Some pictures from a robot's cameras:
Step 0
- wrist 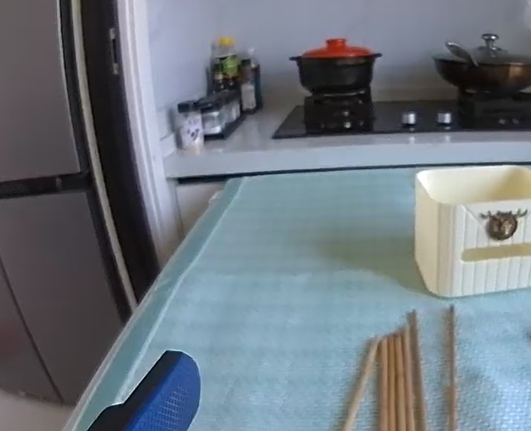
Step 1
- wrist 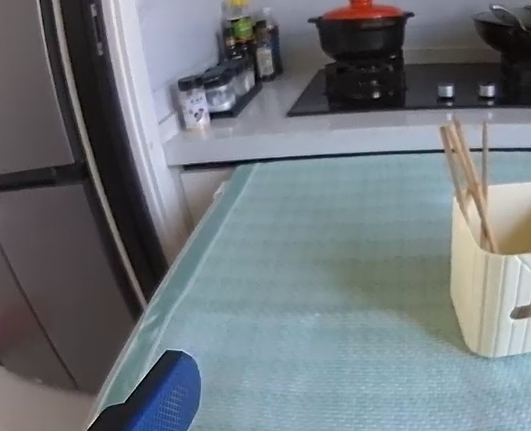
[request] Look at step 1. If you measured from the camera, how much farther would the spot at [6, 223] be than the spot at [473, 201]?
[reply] 69.8 cm.
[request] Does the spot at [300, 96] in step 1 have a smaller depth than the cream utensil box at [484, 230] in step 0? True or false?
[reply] False.
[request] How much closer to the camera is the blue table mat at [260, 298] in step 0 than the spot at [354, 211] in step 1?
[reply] 9.5 cm.
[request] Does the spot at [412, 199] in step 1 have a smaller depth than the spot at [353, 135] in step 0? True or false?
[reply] True.
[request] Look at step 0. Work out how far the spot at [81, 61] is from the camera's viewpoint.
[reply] 95.2 cm.
